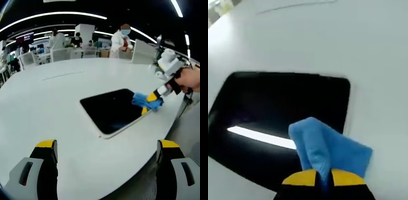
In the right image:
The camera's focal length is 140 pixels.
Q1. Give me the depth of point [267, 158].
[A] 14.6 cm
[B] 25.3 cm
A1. [A] 14.6 cm

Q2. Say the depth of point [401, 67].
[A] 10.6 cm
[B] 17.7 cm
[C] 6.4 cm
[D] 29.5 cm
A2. [B] 17.7 cm

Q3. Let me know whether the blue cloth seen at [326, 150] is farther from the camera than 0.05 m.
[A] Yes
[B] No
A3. [A] Yes

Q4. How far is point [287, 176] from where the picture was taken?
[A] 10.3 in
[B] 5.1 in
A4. [B] 5.1 in

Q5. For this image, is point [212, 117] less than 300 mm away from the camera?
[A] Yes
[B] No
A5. [A] Yes

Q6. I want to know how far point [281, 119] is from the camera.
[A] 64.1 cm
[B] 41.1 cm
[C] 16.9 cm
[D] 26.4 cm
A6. [C] 16.9 cm

